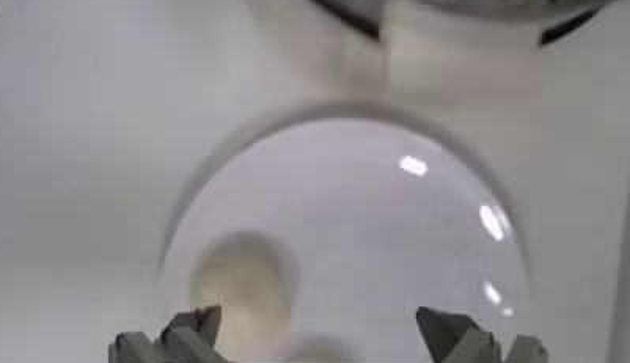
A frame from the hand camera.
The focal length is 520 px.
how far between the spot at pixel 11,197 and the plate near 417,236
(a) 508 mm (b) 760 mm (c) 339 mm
c
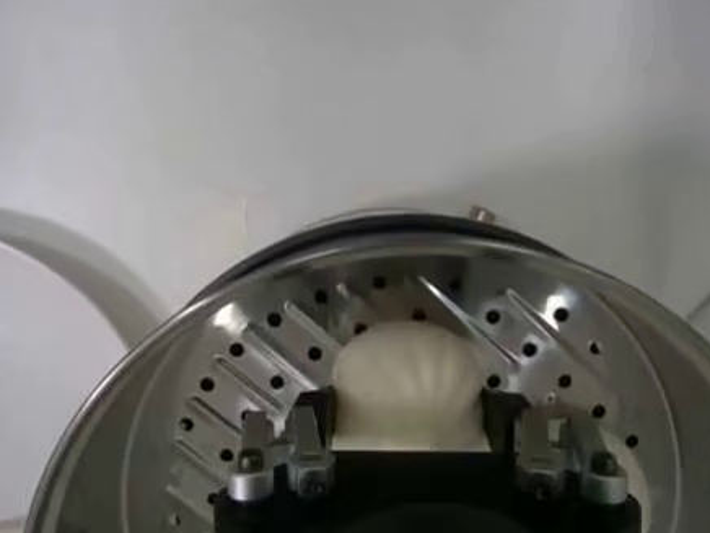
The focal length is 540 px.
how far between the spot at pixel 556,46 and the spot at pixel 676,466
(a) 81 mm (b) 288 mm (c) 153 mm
b
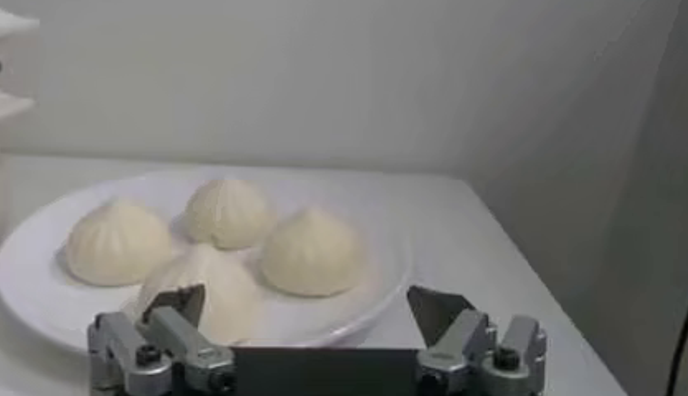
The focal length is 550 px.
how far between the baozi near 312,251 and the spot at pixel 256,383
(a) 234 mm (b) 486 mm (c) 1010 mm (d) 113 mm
a
